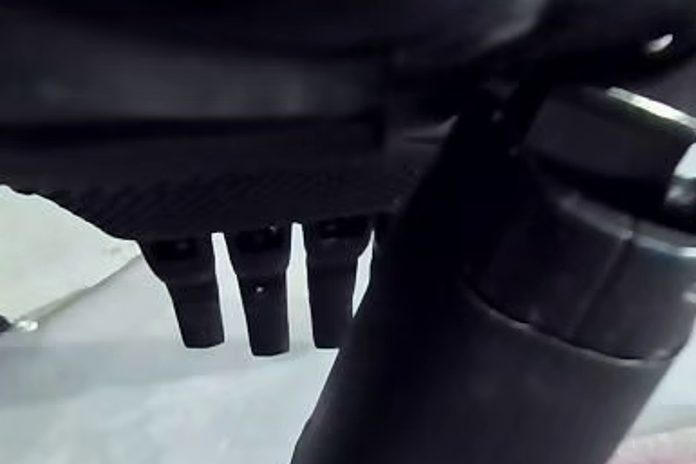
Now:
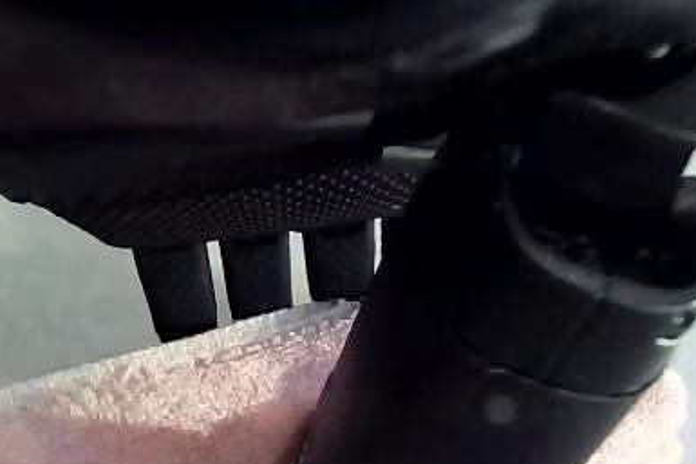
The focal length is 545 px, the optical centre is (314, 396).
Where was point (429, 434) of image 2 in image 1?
on the gripper
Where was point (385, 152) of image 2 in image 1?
on the gripper
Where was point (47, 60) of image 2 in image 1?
on the gripper
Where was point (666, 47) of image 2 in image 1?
on the gripper
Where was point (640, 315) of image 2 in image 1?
on the gripper
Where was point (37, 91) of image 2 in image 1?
on the gripper
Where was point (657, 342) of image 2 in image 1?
on the gripper
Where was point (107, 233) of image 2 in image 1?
on the gripper
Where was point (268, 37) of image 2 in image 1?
on the gripper
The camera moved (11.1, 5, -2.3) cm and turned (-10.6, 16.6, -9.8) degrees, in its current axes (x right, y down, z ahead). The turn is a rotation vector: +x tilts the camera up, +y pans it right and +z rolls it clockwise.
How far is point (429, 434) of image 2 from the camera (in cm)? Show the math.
Match in image 1: it moves with the camera, so can't triangulate
Depth ≈ 6.2 cm
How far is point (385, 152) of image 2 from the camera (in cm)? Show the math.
Match in image 1: it moves with the camera, so can't triangulate
Depth ≈ 5.8 cm
